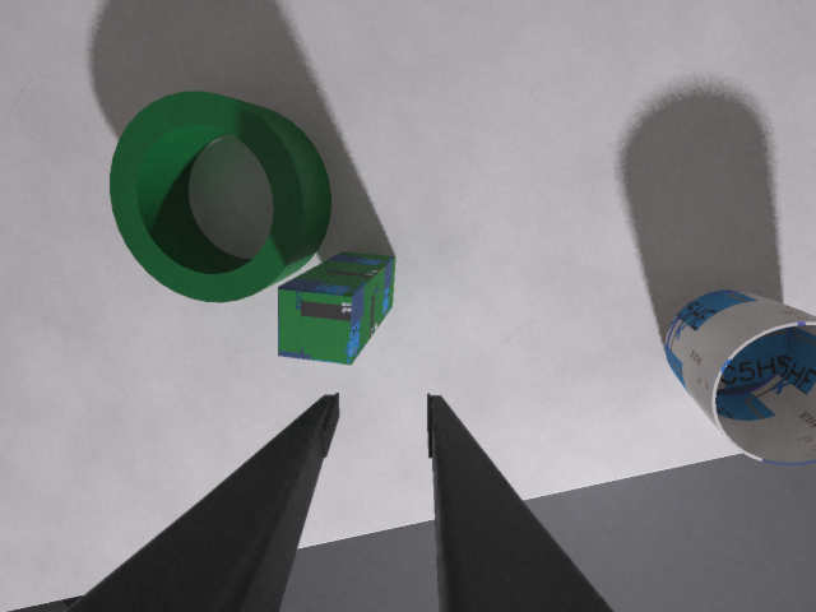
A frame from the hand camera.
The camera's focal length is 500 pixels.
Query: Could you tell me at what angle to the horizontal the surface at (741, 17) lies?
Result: 0°
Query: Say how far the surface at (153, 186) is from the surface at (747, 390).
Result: 35.3 centimetres
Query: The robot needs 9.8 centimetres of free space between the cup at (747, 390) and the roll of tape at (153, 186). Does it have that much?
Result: Yes
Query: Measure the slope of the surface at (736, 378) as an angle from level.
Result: 0°
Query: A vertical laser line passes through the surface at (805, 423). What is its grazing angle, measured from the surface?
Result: 1°
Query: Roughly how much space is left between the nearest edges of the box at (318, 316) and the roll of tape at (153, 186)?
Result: 1.4 centimetres
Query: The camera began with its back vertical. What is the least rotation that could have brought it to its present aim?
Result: 73°
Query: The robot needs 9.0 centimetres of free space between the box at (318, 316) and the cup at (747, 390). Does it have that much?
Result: Yes
